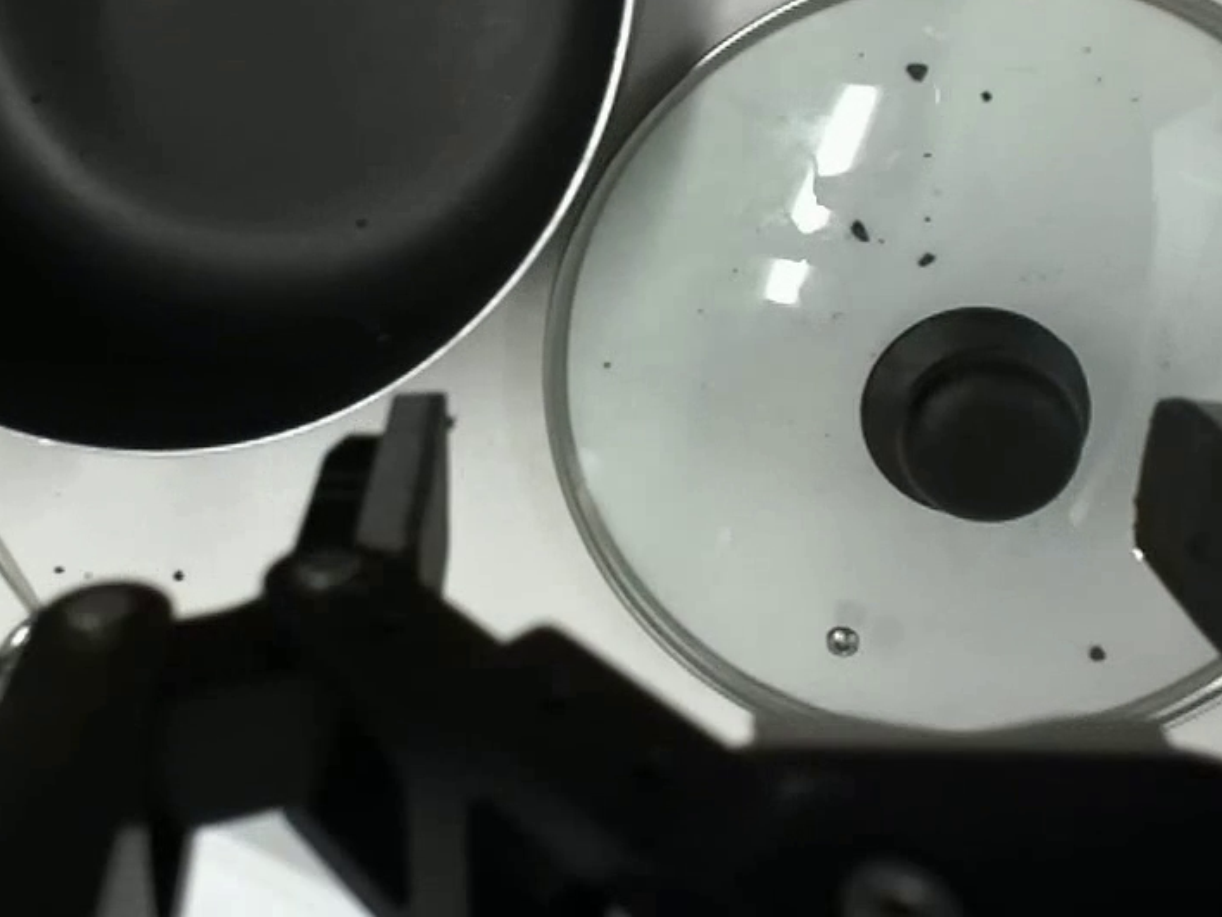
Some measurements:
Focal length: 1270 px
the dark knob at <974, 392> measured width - 59 mm.
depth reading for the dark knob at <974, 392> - 342 mm.
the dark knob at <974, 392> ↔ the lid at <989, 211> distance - 61 mm.
